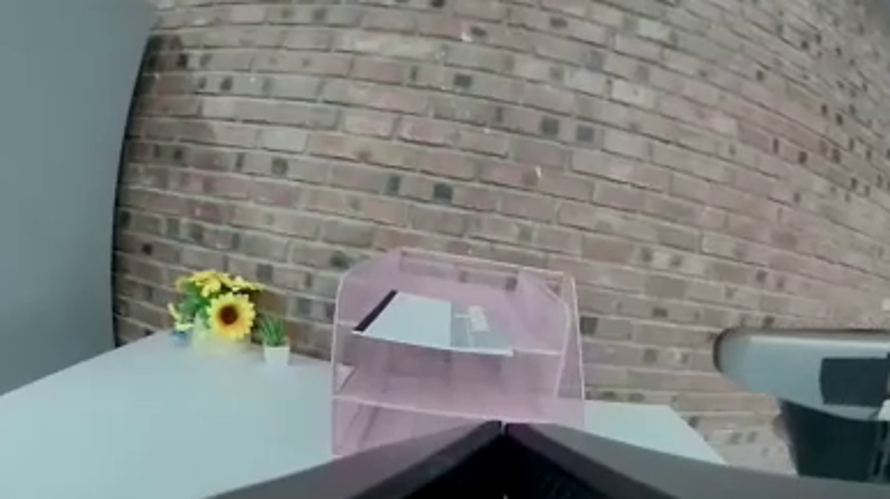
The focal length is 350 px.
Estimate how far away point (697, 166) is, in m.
0.716
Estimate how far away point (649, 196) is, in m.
0.716
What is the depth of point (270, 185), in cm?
65.1
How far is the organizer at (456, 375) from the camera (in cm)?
35.1
